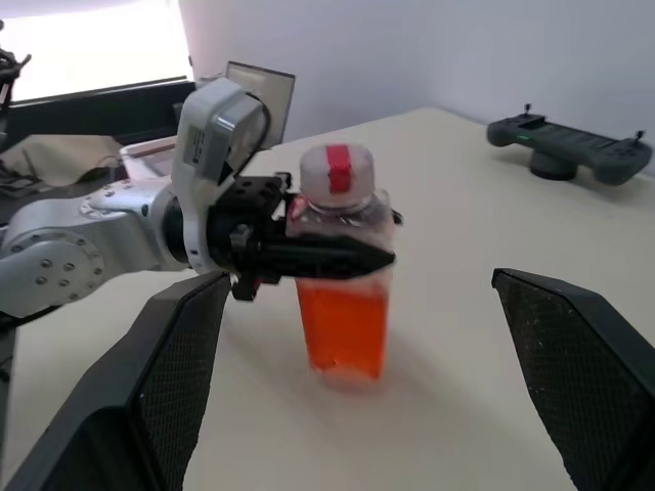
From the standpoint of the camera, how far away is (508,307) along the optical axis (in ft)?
0.32

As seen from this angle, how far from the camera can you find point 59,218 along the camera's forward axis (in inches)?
9.80

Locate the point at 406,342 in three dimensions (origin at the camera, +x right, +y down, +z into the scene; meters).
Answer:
(0.070, 0.081, 0.337)

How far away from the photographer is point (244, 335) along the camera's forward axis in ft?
1.16

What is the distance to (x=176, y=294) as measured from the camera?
0.262ft

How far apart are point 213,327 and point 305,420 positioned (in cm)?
22.1

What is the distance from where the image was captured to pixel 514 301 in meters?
0.09

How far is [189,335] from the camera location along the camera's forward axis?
0.07 meters

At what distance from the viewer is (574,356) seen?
71 mm

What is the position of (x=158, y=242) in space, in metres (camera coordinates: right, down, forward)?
(-0.107, -0.002, 0.261)

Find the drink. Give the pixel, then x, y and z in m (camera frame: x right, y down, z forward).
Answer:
(343, 325), at (0.013, 0.052, 0.262)

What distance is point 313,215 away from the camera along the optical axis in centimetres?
22.2

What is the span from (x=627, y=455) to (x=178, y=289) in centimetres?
8.2

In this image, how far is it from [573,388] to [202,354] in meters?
0.07

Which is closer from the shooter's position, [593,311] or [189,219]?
[593,311]

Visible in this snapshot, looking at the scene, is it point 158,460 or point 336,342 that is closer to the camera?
point 158,460

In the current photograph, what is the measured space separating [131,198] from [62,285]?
0.07m

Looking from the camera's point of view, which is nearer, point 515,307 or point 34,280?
point 515,307
